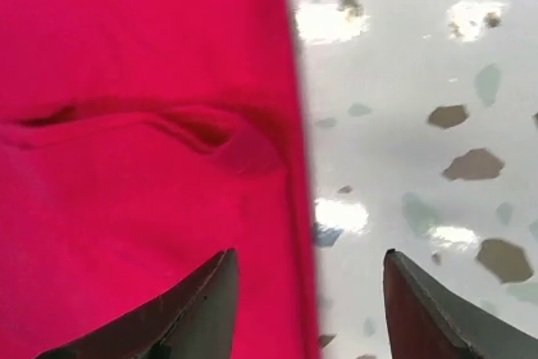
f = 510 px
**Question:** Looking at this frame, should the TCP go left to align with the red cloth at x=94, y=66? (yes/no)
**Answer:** Yes.

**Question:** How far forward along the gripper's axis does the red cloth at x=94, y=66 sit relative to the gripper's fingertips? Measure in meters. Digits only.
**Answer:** 0.107

